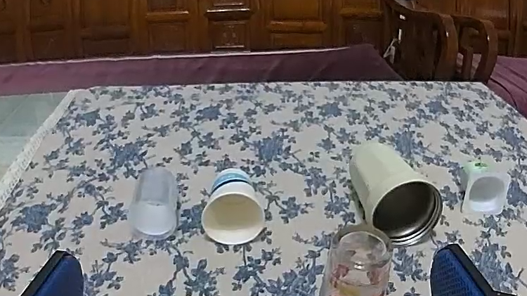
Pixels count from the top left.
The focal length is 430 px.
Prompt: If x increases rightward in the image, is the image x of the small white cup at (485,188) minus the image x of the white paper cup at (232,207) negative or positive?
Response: positive

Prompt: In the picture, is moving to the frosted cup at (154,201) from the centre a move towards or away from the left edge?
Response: towards

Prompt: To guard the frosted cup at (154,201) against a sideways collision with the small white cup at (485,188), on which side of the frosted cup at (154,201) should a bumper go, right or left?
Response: right

